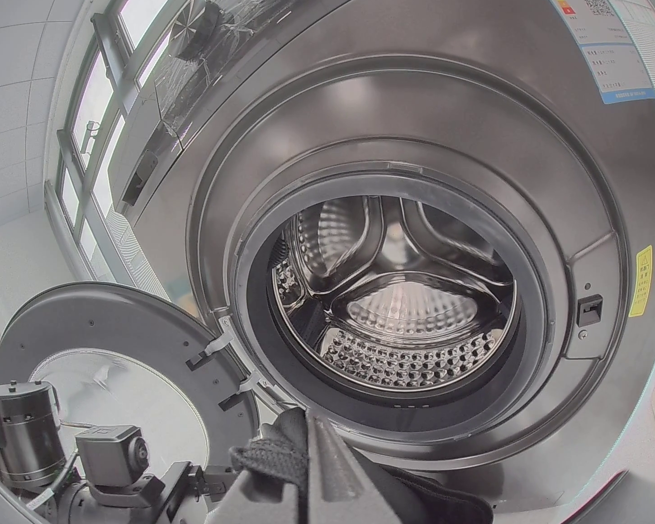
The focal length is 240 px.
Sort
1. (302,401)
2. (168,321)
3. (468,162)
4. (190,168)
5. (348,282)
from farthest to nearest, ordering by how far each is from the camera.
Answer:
1. (348,282)
2. (302,401)
3. (168,321)
4. (190,168)
5. (468,162)

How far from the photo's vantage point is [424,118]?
0.446 feet

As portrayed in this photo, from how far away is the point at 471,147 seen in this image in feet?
0.435

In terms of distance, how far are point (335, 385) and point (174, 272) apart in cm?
30.8

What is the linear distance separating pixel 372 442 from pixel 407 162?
353 millimetres

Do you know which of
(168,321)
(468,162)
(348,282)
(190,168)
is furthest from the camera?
(348,282)

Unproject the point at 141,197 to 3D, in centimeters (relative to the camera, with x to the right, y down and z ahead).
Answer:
(-25.1, -9.6, 25.9)

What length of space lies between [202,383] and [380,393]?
26.4cm

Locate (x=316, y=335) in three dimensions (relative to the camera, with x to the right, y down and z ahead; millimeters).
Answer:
(-23, 168, 525)

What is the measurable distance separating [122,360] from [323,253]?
17.78 inches

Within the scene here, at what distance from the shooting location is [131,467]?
71 mm

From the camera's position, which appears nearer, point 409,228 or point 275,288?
point 275,288

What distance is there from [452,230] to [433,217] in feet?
0.143

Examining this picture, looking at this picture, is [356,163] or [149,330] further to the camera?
[149,330]

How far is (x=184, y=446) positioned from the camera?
23.3 cm

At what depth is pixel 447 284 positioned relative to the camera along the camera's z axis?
46.5 cm

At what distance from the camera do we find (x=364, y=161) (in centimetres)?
16.0

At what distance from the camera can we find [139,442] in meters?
0.088

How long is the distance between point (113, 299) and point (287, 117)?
28.8 centimetres

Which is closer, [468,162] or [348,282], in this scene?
[468,162]

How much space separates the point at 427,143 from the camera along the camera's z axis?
14.3 centimetres

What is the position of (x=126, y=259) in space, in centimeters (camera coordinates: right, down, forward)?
(-216.5, -7.8, 200.3)

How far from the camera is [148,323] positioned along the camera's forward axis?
23.8 centimetres
